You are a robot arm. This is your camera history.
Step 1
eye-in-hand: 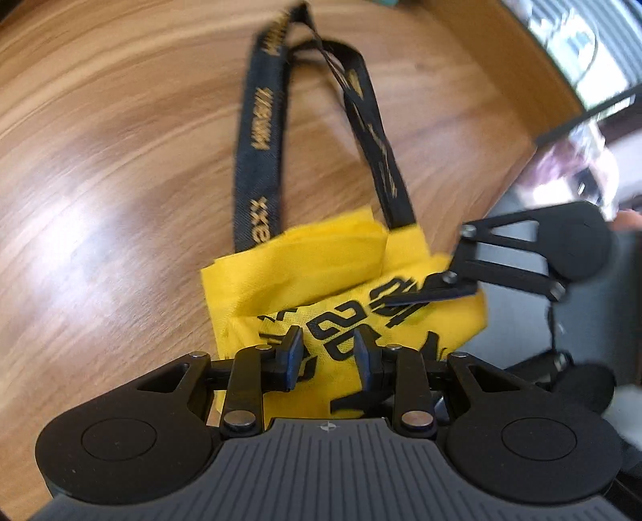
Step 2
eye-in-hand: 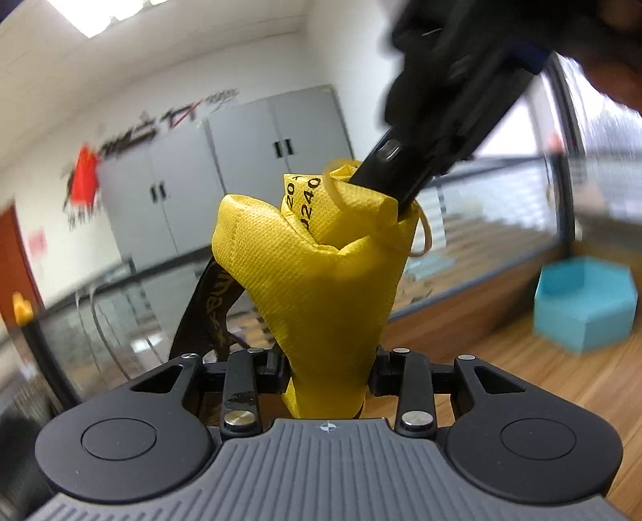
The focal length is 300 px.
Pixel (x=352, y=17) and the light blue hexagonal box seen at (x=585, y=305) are 176.2 centimetres apart.
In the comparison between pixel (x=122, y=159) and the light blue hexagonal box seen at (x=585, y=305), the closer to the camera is the light blue hexagonal box seen at (x=585, y=305).
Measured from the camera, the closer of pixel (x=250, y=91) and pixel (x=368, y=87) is pixel (x=368, y=87).
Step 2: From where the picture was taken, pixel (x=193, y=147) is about 188.1 centimetres away.
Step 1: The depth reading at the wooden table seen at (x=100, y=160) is 15.7 centimetres.
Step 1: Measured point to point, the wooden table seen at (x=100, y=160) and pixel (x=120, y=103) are 5.5 centimetres apart.
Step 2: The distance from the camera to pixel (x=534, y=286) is 62.1 centimetres.
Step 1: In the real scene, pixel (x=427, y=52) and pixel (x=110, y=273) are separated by 48.3 centimetres, point to point.
